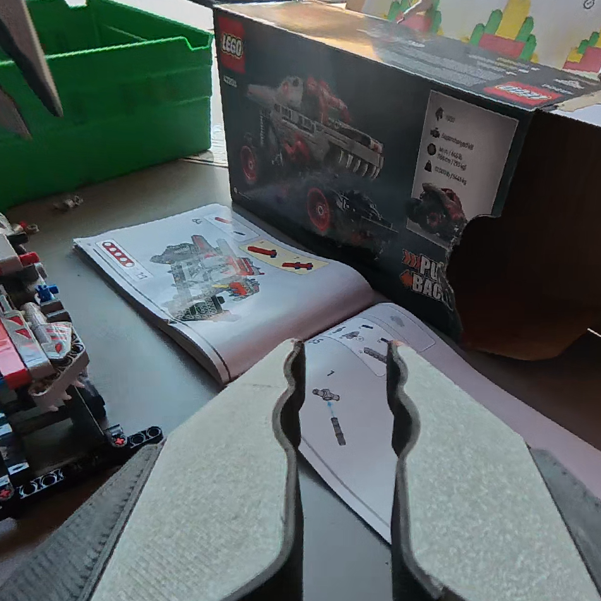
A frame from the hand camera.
Query: camera to the surface at <102, 503> distance pls
Result: The surface at <102, 503> sits about 8.0 cm away.
Query: Tell me the depth offset from the surface at <277, 528> to the surface at <595, 464>.
Result: It's 17.1 cm farther away.
Query: Does the camera see the surface at <145, 359> at a greater distance than the half-built model at <4, 332>? (yes/no)
Result: Yes
Query: From this vantage point, how far off is the surface at <396, 553>?
Result: Around 7.1 cm.
Query: The surface at <55, 540> further away than the surface at <293, 419>? (yes/no)
Result: No
Query: Distance of the surface at <293, 419> relative to the half-built model at <4, 332>?
Result: It's about 16.2 cm.
